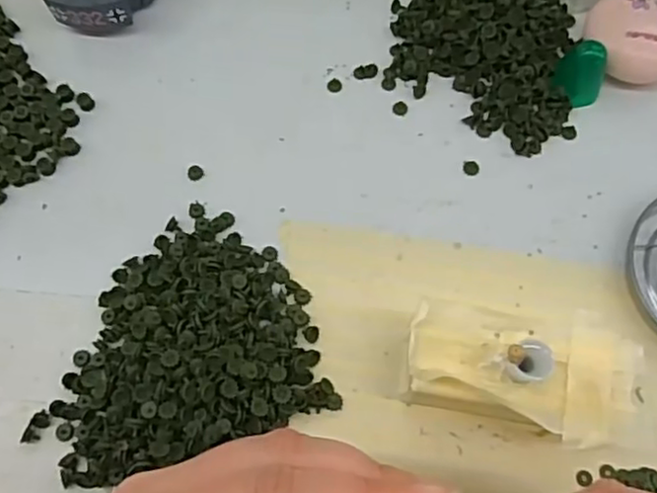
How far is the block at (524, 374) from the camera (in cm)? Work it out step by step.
Edges: (409, 329), (639, 400)
Actual span ≈ 9.2 cm
Span in pixels = sqrt((639 - 409)^2 + (400 - 329)^2) = 241 px
Focal length ≈ 650 px
Depth = focal length * actual span / span in pixels = 650 * 9.2 / 241 = 24.8 cm
